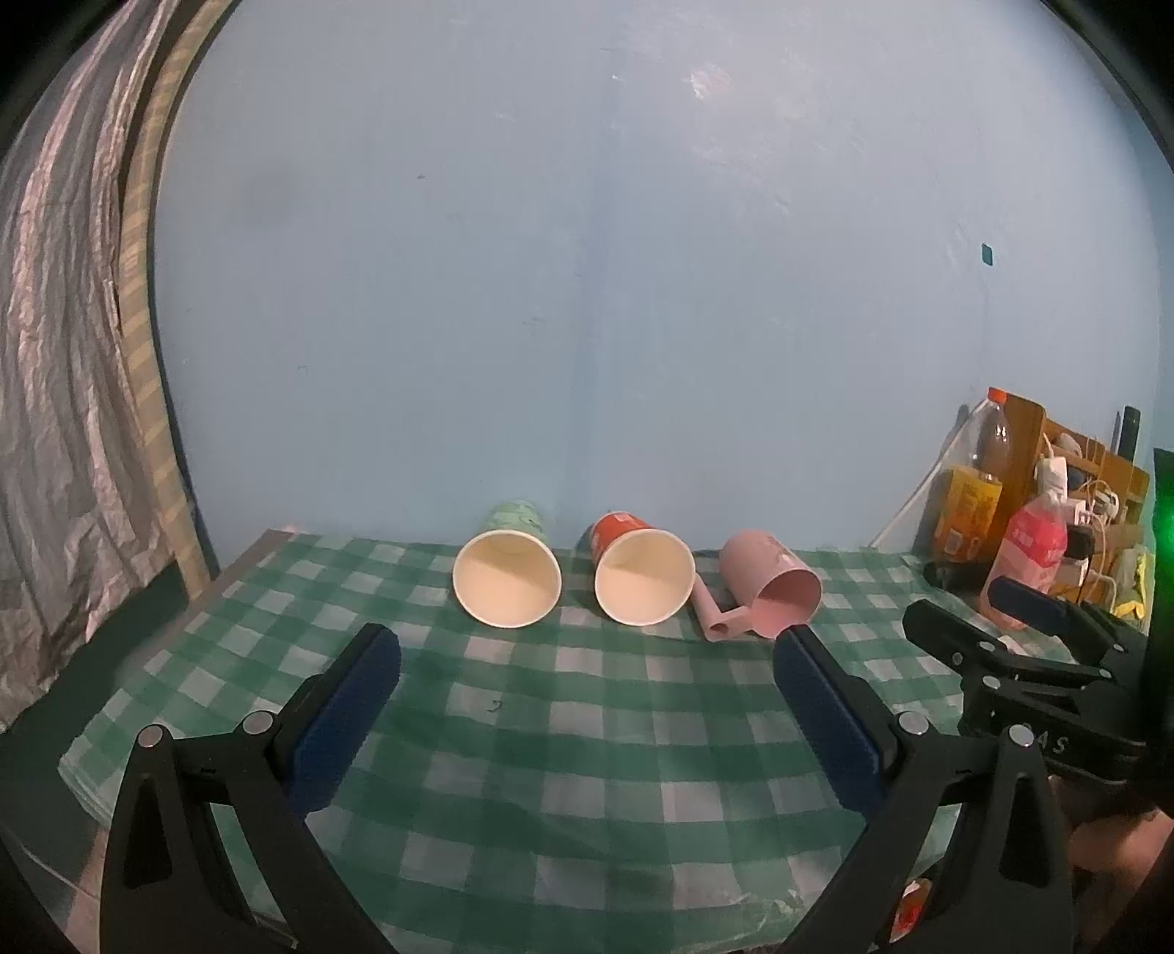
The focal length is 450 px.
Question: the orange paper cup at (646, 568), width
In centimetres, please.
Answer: 8.9 centimetres.

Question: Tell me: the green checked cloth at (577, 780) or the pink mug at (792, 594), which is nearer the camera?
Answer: The green checked cloth.

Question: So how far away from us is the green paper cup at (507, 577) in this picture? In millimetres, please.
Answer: 399 millimetres.

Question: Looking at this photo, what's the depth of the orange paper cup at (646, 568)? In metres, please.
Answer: 0.401 metres.

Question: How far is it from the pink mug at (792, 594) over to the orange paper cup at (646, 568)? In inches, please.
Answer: 5.8 inches.

